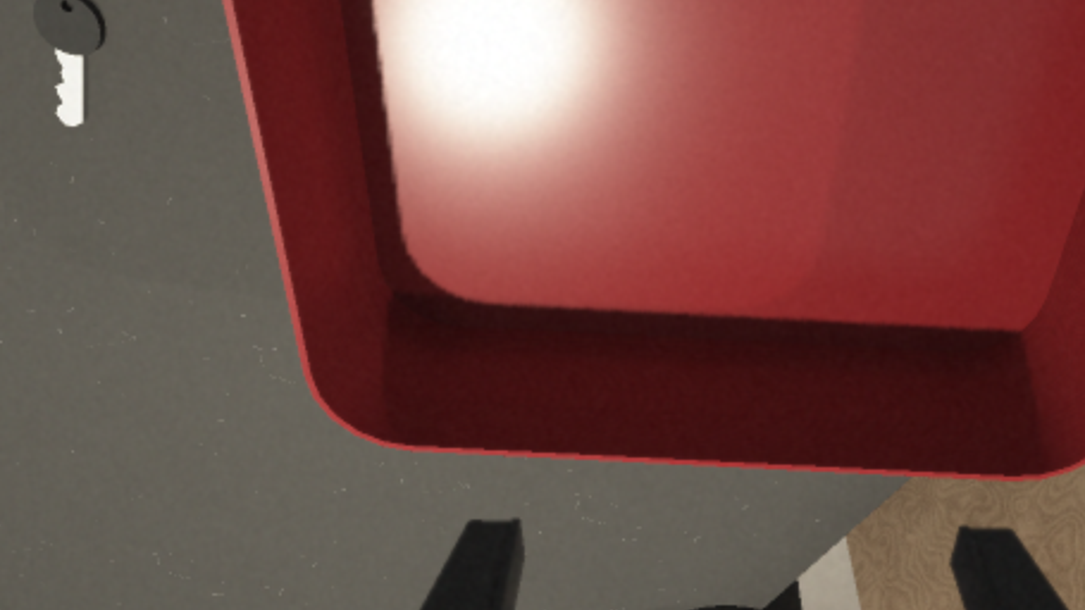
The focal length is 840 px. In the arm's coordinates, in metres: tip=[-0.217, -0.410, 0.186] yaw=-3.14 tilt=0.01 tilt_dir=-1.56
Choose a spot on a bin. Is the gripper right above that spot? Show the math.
Bin: pixel (749, 108)
Going straight down, the gripper lands at: (706, 105)
Error right in the picture ~ 0.016 m
Error up in the picture ~ -0.001 m
Picture right, in the arm's axes = (cos(yaw), sin(yaw)) = (cos(-3.14), sin(-3.14)) = (-1.000, -0.002)
Picture up, in the arm's axes = (-sin(yaw), cos(yaw)) = (0.002, -1.000)
Move = error right * picture right + error up * picture up = 0.016 * (-1.000, -0.002) + (-0.001) * (0.002, -1.000) = (-0.016, 0.001) m
Goal = tip + move = (-0.217, -0.410) + (-0.016, 0.001) = (-0.233, -0.409) m
Length of the move = sqrt((-0.016)**2 + 0.001**2) = 0.016 m
Lined up (within 0.02 m)? 0.016 < 0.02, so yes
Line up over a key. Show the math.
Key: pixel (70, 44)
Going straight down, the gripper lands at: (706, 105)
Error right in the picture ~ -0.216 m
Error up in the picture ~ 0.019 m
Picture right, in the arm's axes = (cos(yaw), sin(yaw)) = (cos(-3.14), sin(-3.14)) = (-1.000, -0.002)
Picture up, in the arm's axes = (-sin(yaw), cos(yaw)) = (0.002, -1.000)
Move = error right * picture right + error up * picture up = -0.216 * (-1.000, -0.002) + 0.019 * (0.002, -1.000) = (0.216, -0.019) m
Goal = tip + move = (-0.217, -0.410) + (0.216, -0.019) = (-0.001, -0.429) m
Length of the move = sqrt(0.216**2 + (-0.019)**2) = 0.217 m
Lined up to begin with (within 0.02 m)? 0.217 >= 0.02, so no
